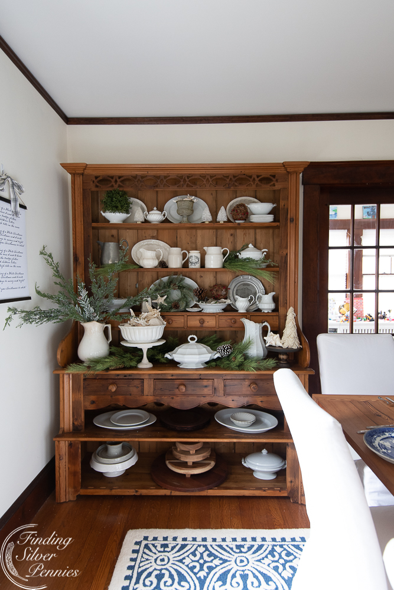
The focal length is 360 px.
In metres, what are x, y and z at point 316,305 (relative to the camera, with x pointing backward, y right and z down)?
(-2.58, 0.85, 0.07)

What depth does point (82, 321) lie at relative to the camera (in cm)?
216

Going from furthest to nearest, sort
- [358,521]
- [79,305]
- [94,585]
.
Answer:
[79,305], [94,585], [358,521]

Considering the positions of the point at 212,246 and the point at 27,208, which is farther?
the point at 212,246

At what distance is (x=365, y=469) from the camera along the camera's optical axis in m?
1.58

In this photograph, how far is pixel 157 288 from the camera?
247 cm

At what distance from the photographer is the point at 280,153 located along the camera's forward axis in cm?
256

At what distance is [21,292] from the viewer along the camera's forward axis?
189 centimetres

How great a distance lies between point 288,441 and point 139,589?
3.42 ft

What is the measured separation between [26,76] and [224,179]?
4.09 feet

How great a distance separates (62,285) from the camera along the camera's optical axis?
7.16 feet

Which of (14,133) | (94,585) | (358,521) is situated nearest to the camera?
(358,521)

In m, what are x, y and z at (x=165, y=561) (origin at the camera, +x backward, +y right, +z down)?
(-1.66, -0.14, 1.23)

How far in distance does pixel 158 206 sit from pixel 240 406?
4.79 feet

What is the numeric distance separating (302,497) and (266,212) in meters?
1.74

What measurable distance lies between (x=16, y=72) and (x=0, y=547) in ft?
7.62

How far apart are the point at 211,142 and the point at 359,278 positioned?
58.1 inches

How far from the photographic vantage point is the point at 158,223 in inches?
94.6

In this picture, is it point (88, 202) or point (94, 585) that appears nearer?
point (94, 585)

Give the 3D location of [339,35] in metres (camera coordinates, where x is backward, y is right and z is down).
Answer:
(-1.69, 0.67, -1.21)

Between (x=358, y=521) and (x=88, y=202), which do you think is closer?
(x=358, y=521)

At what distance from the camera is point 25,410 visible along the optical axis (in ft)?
6.41

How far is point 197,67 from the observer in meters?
1.96
